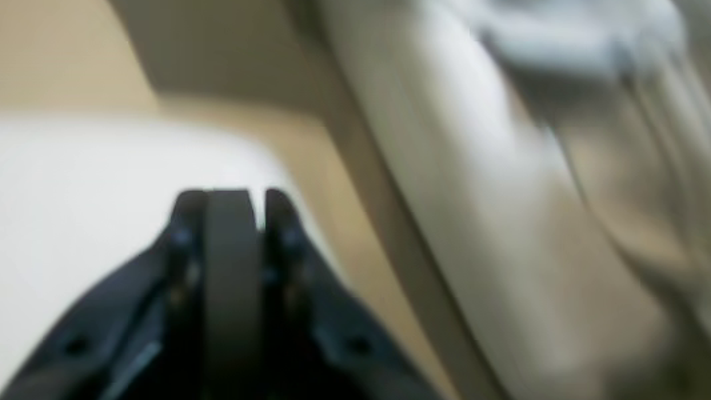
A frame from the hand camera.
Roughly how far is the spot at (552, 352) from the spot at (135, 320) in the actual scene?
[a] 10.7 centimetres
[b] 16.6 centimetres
[a]
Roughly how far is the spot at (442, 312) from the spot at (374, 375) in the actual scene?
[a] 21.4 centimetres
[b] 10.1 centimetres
[b]
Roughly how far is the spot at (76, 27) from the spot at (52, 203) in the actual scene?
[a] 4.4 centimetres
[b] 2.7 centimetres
[a]
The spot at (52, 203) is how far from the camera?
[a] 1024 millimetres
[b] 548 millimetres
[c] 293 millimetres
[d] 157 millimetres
[d]
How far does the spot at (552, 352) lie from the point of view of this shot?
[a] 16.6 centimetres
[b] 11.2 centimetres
[a]
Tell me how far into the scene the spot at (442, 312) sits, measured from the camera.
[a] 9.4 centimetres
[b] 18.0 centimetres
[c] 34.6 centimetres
[b]
